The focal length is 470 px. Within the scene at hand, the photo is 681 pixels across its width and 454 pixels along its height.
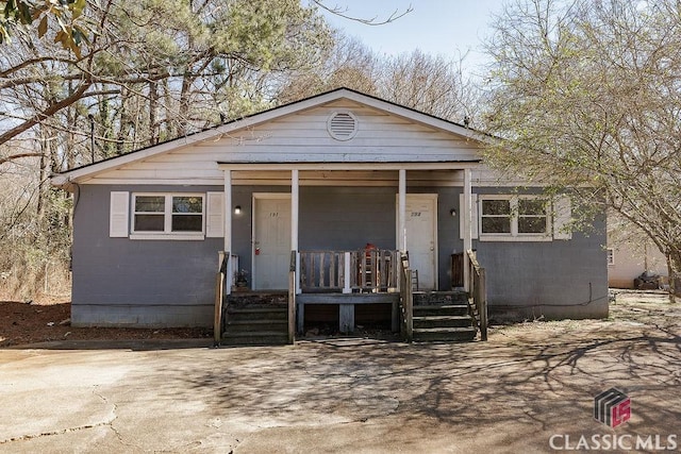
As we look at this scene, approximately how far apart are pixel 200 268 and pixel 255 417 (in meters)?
5.89

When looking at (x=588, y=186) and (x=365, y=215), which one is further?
(x=365, y=215)

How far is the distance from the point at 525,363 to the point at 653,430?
96.2 inches

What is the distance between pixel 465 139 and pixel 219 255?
5513 mm

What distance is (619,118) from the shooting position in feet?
22.0

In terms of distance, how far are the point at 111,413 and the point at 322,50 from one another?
1348 cm

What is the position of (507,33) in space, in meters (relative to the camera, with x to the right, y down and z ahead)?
(3.08, -3.59, 8.71)

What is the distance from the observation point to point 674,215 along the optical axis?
22.1 feet

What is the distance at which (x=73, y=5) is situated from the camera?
10.7 ft

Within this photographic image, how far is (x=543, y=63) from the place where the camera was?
7828 millimetres

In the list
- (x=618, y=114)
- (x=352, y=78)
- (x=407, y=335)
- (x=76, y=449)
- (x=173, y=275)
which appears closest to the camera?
(x=76, y=449)

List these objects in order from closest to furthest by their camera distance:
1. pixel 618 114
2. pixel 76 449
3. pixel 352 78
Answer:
pixel 76 449 < pixel 618 114 < pixel 352 78

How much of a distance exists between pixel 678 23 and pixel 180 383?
780cm

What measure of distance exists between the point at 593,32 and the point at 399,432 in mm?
6478

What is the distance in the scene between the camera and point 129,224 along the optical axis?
9.87m

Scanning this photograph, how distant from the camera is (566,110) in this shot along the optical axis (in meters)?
7.04

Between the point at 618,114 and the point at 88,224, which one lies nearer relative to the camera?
the point at 618,114

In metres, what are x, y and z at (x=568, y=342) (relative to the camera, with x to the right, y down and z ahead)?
(3.72, 1.89, 7.66)

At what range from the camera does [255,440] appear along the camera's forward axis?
3881 mm

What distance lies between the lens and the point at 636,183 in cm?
682

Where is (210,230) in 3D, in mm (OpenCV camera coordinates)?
(-2745, 67, 9906)

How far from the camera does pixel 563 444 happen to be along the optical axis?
3666 mm
